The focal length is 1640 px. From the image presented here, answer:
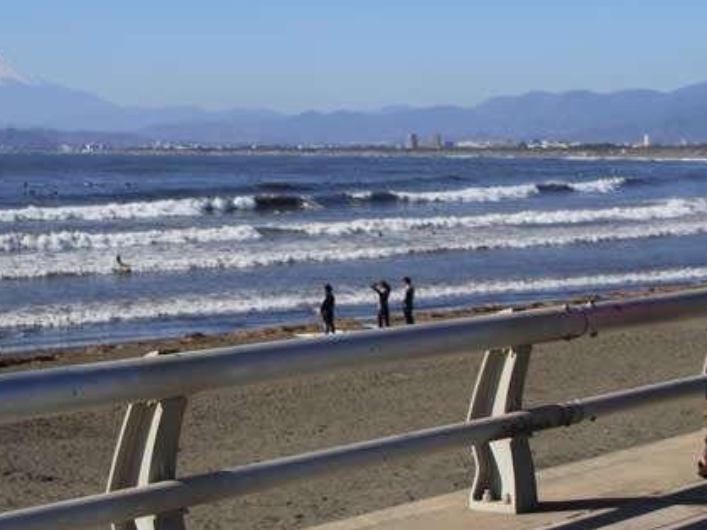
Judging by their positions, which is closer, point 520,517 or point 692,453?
point 520,517

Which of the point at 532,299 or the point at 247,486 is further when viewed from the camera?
the point at 532,299

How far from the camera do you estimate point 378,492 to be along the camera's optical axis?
9.41 meters

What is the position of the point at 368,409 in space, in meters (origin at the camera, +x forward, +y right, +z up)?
(15.47, 0.14, -1.35)

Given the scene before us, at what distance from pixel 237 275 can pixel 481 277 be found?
19.8ft

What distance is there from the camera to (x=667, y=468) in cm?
780

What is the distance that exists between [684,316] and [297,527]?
88.5 inches

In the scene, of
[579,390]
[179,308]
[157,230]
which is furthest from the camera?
[157,230]

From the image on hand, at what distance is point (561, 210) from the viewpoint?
77.0m

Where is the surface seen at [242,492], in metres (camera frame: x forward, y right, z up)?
(5.43, -0.36, -0.74)

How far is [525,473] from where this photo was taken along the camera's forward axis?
6.81 metres

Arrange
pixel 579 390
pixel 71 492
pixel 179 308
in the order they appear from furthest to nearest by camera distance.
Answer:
pixel 179 308 > pixel 579 390 > pixel 71 492

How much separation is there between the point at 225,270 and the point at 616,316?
35.6 meters

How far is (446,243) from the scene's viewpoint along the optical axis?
5274 cm

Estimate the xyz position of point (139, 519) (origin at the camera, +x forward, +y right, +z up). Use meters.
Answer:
(5.23, -0.68, -0.80)

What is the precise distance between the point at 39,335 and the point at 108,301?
5.90 meters

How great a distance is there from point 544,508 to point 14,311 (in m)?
27.4

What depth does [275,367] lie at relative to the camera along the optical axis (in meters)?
5.55

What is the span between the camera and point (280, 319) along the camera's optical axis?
3087 centimetres

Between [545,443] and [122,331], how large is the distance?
61.3 ft

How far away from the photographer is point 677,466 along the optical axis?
785cm

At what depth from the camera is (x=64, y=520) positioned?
16.1ft

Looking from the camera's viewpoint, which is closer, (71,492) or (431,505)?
(431,505)
